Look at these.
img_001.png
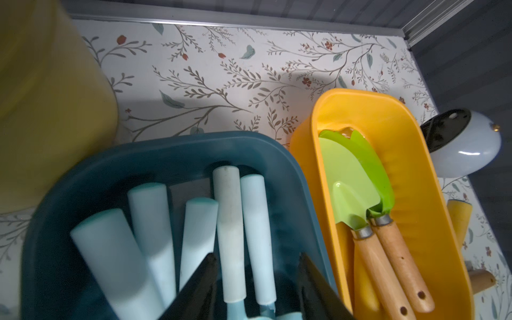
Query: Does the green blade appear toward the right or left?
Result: right
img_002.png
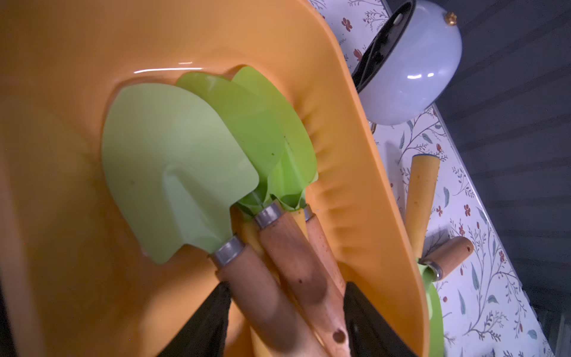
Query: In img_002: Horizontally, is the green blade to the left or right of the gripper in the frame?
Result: left
